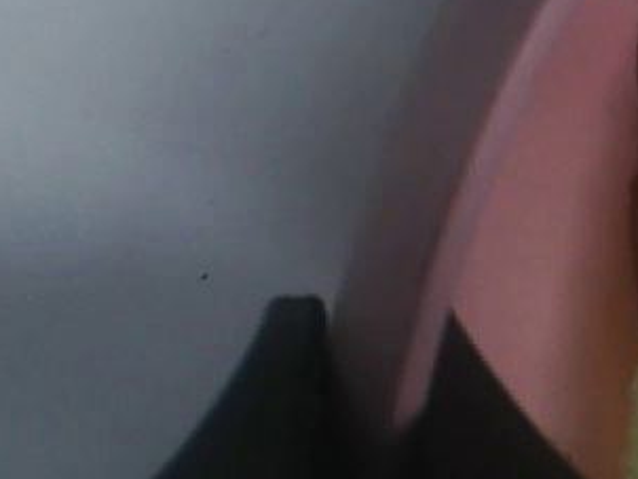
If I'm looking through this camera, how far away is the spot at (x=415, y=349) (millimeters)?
93 mm.
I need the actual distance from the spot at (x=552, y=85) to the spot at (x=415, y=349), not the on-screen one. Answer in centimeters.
4.9 cm.
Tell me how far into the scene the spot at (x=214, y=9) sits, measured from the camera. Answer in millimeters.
227 mm.
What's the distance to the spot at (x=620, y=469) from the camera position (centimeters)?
13.9 cm.
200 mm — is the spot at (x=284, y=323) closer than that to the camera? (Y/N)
Y.
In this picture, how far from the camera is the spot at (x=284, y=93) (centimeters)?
24.4 cm.
